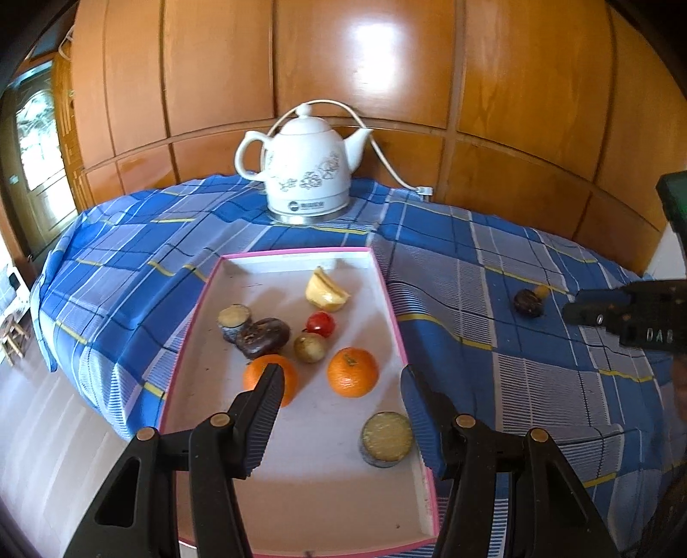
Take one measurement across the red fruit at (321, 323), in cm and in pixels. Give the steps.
Physical span ≈ 2.6 cm
Endpoints: (308, 319), (335, 328)
Span in the image = √((335 - 308)² + (328 - 319)²) = 28 px
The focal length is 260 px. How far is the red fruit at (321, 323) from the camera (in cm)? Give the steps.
Depth = focal length · physical span / span in the image = 260 · 2.6 / 28 = 24.1 cm
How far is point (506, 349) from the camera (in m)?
0.24
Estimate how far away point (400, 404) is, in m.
0.20
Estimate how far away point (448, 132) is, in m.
0.44
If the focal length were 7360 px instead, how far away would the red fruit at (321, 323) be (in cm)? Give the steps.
Depth = focal length · physical span / span in the image = 7360 · 2.6 / 28 = 683.4 cm
